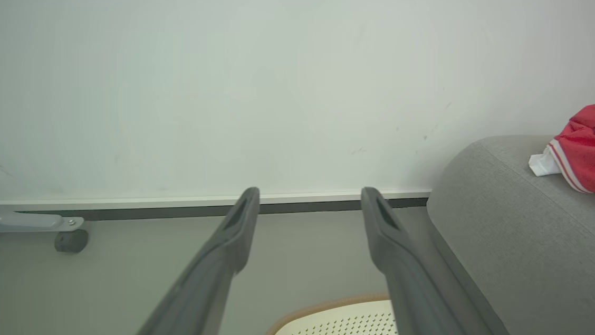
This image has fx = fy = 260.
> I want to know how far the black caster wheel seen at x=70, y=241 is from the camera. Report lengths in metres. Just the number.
0.545
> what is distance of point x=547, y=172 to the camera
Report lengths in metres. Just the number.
0.395
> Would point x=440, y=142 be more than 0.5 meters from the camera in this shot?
Yep.
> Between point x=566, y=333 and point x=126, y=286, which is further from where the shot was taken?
point x=126, y=286
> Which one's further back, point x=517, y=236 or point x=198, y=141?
point x=198, y=141
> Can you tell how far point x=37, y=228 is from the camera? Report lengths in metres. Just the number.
0.539
